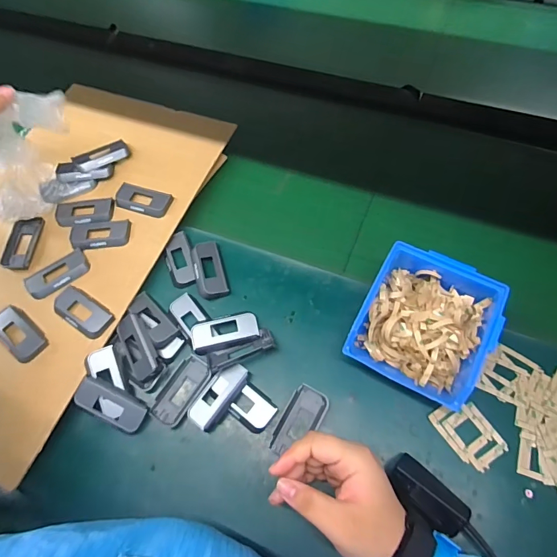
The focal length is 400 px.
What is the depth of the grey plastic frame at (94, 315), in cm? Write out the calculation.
Opposite edges: (58, 294), (106, 329)
Real span ≈ 6.9 cm
Span in the image = √((106 − 58)² + (329 − 294)²) = 59 px
Distance = focal length × real span ÷ span in the image = 400 × 6.9 ÷ 59 = 46.8 cm
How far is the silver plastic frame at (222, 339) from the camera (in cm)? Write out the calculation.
Opposite edges: (191, 341), (258, 324)
Real span ≈ 8.0 cm
Span in the image = √((258 − 191)² + (341 − 324)²) = 69 px
Distance = focal length × real span ÷ span in the image = 400 × 8.0 ÷ 69 = 46.4 cm
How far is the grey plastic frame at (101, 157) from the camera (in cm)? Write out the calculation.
Opposite edges: (76, 166), (128, 146)
Real span ≈ 7.9 cm
Span in the image = √((128 − 76)² + (166 − 146)²) = 56 px
Distance = focal length × real span ÷ span in the image = 400 × 7.9 ÷ 56 = 56.4 cm
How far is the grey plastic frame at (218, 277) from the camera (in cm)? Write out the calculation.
Opposite edges: (201, 242), (216, 298)
Real span ≈ 7.2 cm
Span in the image = √((216 − 201)² + (298 − 242)²) = 58 px
Distance = focal length × real span ÷ span in the image = 400 × 7.2 ÷ 58 = 49.7 cm
